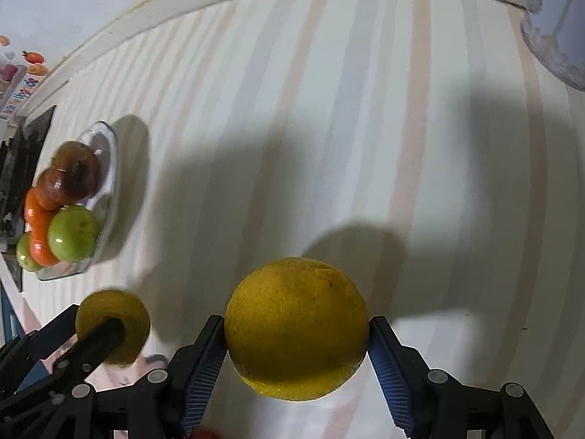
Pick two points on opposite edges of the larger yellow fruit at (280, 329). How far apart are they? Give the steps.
Physical size: about 5.1 cm
Edges: (225, 329), (368, 329)
Size in pixels = 368 - 225 = 143 px
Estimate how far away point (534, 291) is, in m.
0.111
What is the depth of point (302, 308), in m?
0.086
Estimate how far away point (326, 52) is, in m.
0.157
